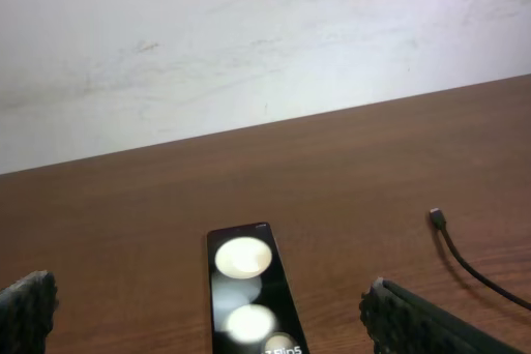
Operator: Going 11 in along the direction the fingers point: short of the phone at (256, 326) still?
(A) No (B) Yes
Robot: A
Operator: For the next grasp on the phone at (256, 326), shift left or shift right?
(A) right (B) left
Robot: A
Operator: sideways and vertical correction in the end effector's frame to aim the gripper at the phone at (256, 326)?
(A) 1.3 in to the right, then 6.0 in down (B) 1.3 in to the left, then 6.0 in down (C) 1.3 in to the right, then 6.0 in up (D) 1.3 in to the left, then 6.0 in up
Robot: A
